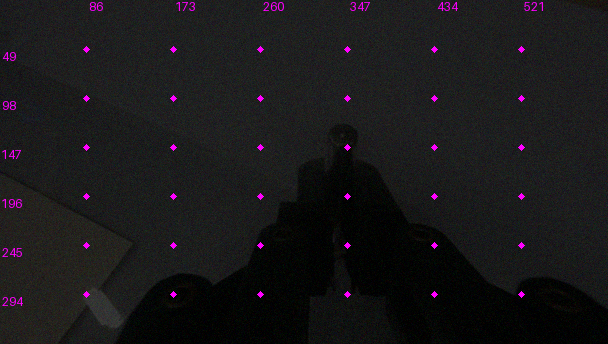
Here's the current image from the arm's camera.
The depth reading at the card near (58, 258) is 13.2 centimeters.
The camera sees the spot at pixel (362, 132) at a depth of 15.3 centimeters.
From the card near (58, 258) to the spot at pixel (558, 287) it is 17.0 centimeters.
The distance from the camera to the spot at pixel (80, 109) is 18.2 centimeters.
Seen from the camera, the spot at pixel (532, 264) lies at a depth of 11.4 centimeters.
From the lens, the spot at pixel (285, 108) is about 16.6 centimeters away.
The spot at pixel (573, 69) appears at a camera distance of 16.0 centimeters.
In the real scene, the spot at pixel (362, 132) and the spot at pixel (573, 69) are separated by 11.6 centimeters, point to point.
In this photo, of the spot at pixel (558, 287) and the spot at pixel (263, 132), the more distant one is the spot at pixel (263, 132).
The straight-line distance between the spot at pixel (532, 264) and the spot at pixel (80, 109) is 23.7 centimeters.
